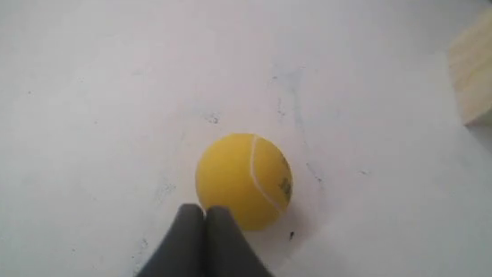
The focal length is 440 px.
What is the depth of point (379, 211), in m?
0.297
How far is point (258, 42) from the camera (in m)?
0.346
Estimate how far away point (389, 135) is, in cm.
31.6
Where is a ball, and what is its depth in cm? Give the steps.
Position in the image: (243, 179)
Opposite edges: (202, 155), (289, 203)
Span in pixels = √((289 - 202)² + (203 - 155)²) = 99 px
Physical span ≈ 5.9 cm
Depth = focal length · physical span / span in pixels = 440 · 5.9 / 99 = 26.2 cm
